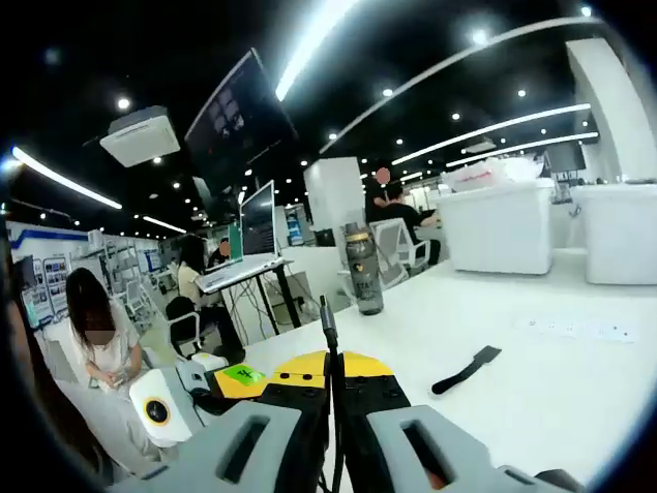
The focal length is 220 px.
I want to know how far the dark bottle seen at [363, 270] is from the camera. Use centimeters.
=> 53.0 centimetres
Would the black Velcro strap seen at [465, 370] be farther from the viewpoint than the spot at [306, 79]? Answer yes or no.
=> no
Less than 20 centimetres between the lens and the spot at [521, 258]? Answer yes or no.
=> no
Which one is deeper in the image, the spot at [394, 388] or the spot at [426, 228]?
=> the spot at [426, 228]
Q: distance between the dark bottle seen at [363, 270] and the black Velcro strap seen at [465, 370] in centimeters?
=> 33.7 centimetres
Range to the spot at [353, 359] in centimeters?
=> 9.6 centimetres
